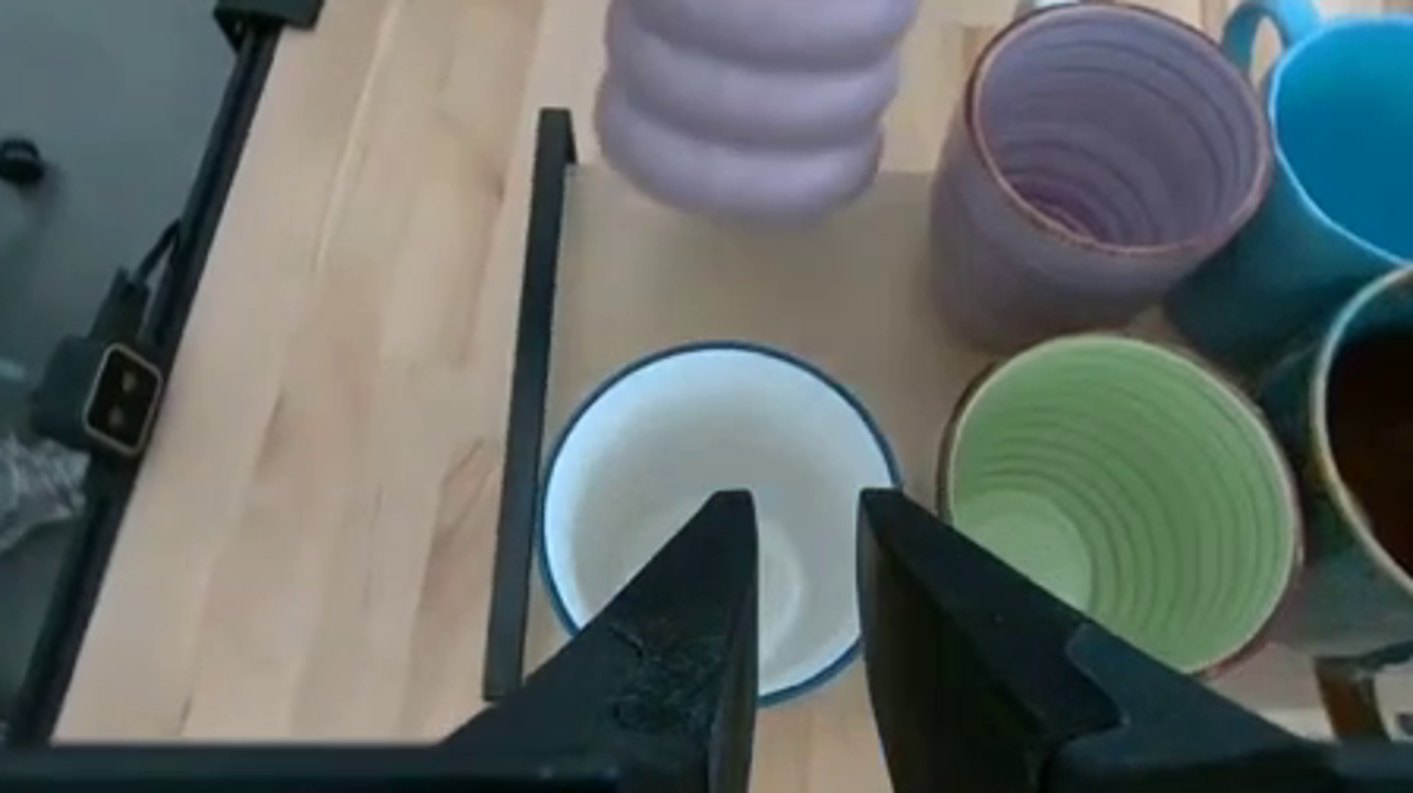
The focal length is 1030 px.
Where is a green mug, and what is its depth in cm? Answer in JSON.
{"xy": [1115, 476], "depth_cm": 27.6}
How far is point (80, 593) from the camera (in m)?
0.462
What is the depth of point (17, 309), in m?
1.304
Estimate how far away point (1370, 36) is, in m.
0.313
